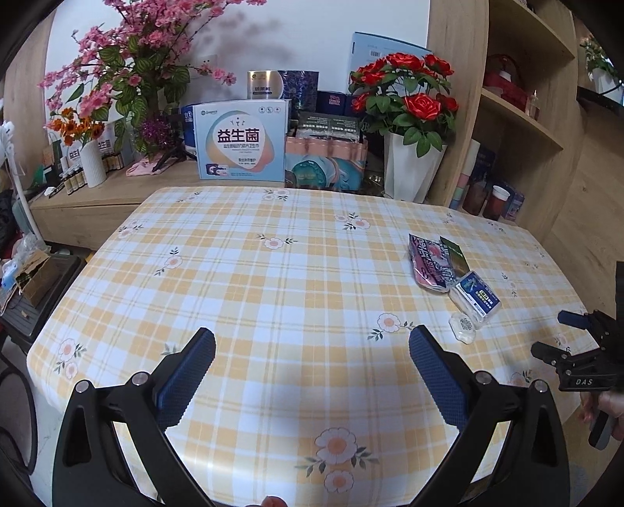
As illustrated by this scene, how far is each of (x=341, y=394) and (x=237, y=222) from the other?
342 millimetres

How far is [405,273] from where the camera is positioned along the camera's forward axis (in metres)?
0.361

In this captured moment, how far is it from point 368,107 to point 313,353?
50.5cm

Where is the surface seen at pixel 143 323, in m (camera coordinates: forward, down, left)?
(0.248, 0.083, 0.215)

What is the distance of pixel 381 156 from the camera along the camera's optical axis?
0.748 metres

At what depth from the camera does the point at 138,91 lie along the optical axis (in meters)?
0.531

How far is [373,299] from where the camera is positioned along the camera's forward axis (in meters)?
0.317

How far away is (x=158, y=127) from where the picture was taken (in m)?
0.664

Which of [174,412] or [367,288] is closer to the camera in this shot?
[174,412]

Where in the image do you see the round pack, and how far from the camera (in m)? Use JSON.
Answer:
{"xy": [462, 328], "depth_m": 0.267}

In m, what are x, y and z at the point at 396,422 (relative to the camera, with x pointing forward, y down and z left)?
(0.190, 0.165, -0.086)

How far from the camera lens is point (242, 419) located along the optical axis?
186 mm

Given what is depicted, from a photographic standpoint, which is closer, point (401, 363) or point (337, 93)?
point (401, 363)

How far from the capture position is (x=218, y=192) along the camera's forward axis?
53.1 centimetres

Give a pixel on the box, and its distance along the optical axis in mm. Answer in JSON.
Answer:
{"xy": [474, 298], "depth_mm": 284}

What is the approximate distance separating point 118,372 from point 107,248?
281 mm

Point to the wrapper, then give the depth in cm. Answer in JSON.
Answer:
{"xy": [429, 265], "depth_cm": 34.7}

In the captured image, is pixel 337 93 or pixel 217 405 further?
pixel 337 93

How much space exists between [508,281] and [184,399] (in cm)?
54.2

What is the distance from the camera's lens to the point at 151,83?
0.534 m
